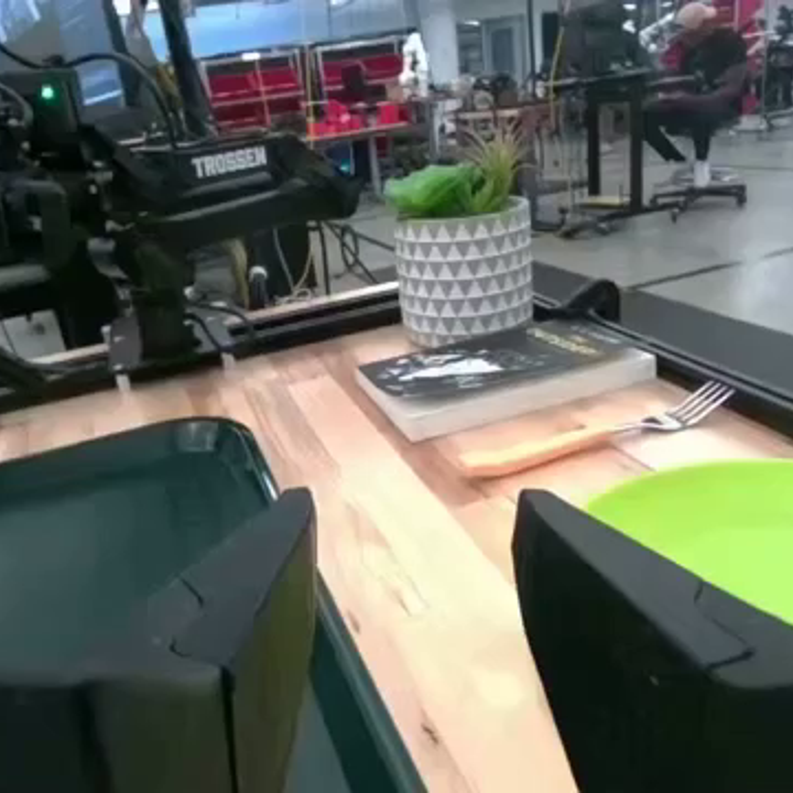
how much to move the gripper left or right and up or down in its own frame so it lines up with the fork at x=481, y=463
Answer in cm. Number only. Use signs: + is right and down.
7.7, 15.0
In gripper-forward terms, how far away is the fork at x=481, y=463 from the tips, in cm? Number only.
33.1
